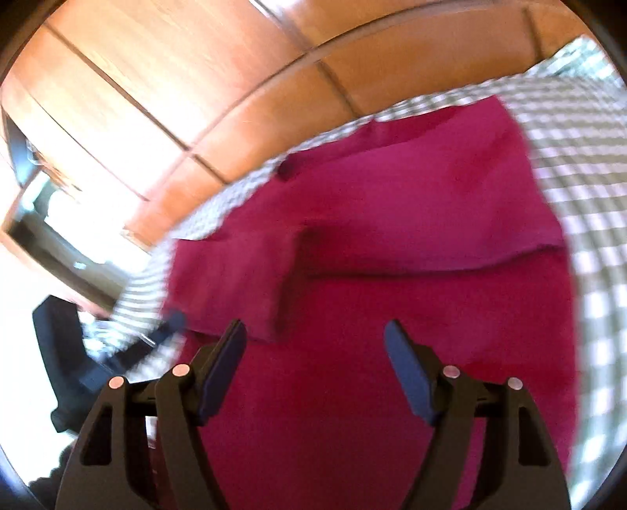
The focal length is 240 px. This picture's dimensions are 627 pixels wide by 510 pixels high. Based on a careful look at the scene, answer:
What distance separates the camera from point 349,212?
0.21 metres

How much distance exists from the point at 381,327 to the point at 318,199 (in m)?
0.14

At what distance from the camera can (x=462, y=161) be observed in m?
0.15

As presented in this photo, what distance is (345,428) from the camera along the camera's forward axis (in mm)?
134

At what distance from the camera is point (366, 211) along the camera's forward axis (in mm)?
198

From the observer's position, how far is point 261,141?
470mm

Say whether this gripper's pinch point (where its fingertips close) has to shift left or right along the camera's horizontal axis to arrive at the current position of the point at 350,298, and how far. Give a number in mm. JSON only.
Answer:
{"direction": "right", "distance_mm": 28}

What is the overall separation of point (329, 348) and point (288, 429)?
0.07 meters

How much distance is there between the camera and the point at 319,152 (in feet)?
1.04

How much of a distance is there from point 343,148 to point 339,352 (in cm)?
25.0

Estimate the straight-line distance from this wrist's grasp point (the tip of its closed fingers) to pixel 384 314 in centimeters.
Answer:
6.0

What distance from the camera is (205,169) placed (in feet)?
1.89

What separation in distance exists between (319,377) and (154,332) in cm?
14.1

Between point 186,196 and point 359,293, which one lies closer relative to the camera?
point 359,293

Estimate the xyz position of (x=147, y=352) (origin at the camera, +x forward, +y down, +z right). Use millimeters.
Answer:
(145, 66, -126)

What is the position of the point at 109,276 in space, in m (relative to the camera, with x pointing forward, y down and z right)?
(2.582, 0.163, -2.936)

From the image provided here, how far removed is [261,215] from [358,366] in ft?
0.74

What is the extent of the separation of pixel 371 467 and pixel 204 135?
0.64 m

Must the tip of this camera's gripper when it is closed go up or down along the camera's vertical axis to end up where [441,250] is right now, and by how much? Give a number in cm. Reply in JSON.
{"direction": "up", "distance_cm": 4.7}

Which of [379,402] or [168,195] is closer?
[379,402]

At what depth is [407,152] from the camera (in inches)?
7.77

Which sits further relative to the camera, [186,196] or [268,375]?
[186,196]

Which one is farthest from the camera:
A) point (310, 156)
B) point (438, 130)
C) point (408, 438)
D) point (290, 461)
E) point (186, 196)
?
point (186, 196)

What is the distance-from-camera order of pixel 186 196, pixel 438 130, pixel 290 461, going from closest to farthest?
pixel 290 461 < pixel 438 130 < pixel 186 196

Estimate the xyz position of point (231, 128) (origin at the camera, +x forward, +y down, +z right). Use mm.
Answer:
(449, -300, -181)

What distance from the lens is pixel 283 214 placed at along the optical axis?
0.27 metres

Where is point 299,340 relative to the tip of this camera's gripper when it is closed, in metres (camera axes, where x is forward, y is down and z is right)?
(0.062, 0.025, -0.013)
